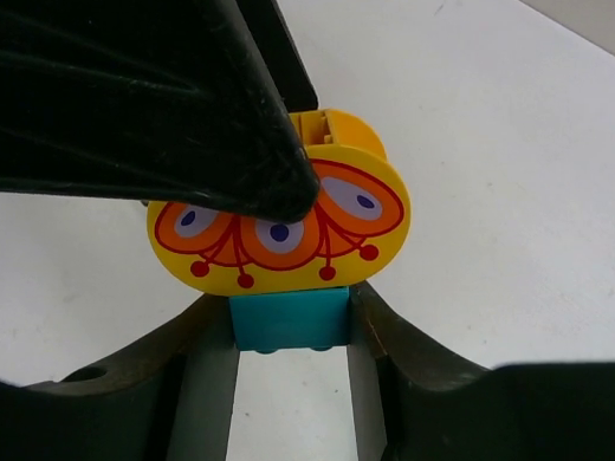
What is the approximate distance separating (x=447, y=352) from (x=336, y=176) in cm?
4.6

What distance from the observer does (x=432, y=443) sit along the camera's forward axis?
5.3 centimetres

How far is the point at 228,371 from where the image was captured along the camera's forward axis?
0.392ft

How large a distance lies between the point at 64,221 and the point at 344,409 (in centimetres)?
30.2

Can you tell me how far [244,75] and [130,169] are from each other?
0.092ft

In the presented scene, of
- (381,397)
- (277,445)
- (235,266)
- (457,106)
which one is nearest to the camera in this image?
(381,397)

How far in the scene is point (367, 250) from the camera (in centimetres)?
11.8

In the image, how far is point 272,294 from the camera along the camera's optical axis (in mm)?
124

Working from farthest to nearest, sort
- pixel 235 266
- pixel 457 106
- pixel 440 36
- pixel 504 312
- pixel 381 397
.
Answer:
1. pixel 440 36
2. pixel 457 106
3. pixel 504 312
4. pixel 235 266
5. pixel 381 397

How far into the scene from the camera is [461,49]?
1.553 feet

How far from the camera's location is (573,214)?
39.4 centimetres

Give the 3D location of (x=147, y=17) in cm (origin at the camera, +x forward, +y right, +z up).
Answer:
(7.3, -2.5, 3.4)

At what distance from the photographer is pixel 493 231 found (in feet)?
1.296

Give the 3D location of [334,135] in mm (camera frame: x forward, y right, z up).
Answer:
(119, 7, 24)

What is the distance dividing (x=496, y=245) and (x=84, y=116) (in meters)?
0.367

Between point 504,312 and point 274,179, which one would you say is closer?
point 274,179

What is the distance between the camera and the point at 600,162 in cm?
41.1

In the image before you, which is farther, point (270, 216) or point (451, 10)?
point (451, 10)

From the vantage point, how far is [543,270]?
1.241ft

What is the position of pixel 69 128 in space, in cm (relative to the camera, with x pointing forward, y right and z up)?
(8.2, -4.2, 1.8)

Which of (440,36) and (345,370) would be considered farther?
(440,36)

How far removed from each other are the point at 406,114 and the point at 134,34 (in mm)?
402

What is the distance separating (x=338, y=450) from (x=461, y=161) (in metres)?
0.266
